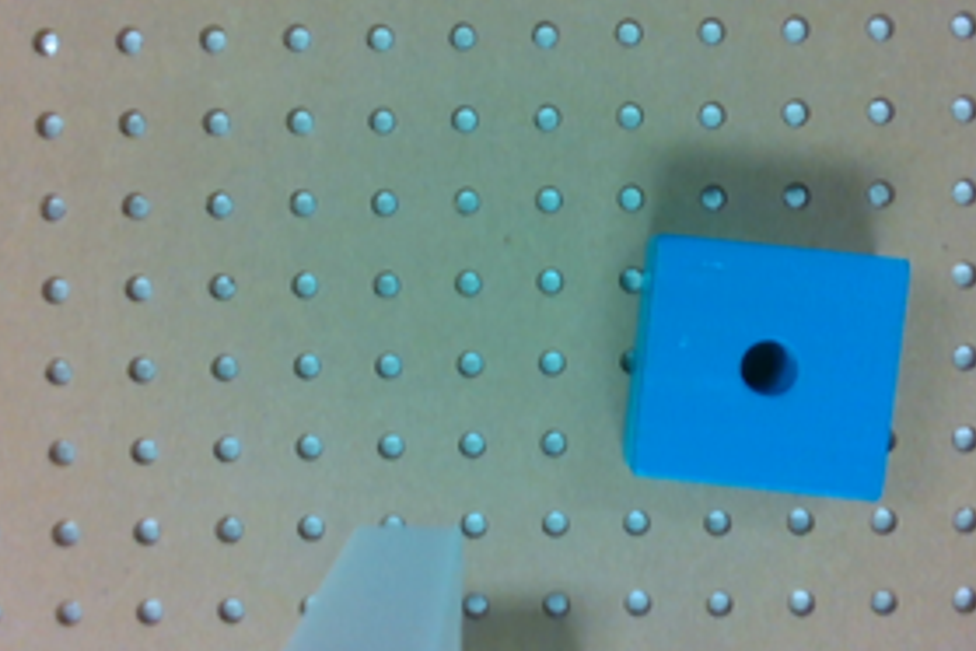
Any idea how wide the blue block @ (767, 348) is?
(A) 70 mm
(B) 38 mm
A
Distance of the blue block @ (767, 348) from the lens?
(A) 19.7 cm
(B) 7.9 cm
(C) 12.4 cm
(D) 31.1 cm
D
